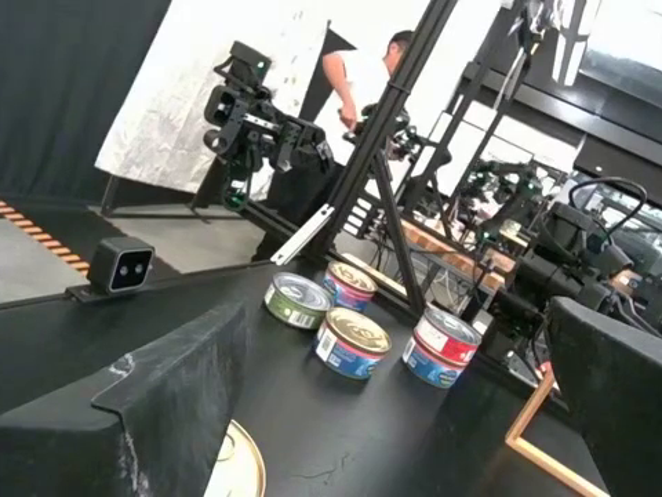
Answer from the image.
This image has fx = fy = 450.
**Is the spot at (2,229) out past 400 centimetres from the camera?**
No

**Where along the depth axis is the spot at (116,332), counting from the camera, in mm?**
Estimated at 397 millimetres.

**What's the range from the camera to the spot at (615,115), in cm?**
Close to 326.1 centimetres.

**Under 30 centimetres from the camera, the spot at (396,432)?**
No

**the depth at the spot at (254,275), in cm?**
It's about 65.6 centimetres away.

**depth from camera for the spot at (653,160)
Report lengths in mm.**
3152 millimetres from the camera.

